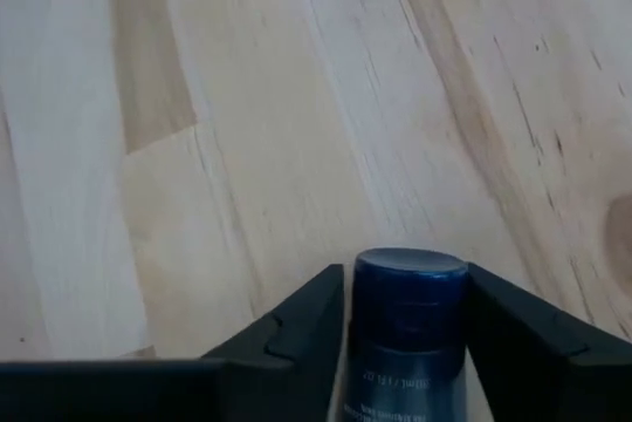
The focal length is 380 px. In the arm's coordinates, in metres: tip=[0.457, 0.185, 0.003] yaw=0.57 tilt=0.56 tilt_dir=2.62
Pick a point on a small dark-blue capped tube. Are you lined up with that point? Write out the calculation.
Small dark-blue capped tube: at (406, 317)
Spot straight below the gripper: (407, 275)
Gap right in the image ≈ 0.003 m
Gap up in the image ≈ -0.009 m
Image right, in the arm's axes = (cos(yaw), sin(yaw)) = (cos(0.57), sin(0.57)) = (0.842, 0.540)
Image up, in the arm's axes = (-sin(yaw), cos(yaw)) = (-0.540, 0.842)
Move = gap right × image right + gap up × image up = 0.003 × (0.842, 0.540) + (-0.009) × (-0.540, 0.842) = (0.007, -0.006) m
Target = tip + move = (0.457, 0.185) + (0.007, -0.006) = (0.464, 0.179) m
Distance to move = √(0.007² + (-0.006)²) = 0.009 m
Lined up (within 0.02 m)? 0.009 < 0.02, so yes
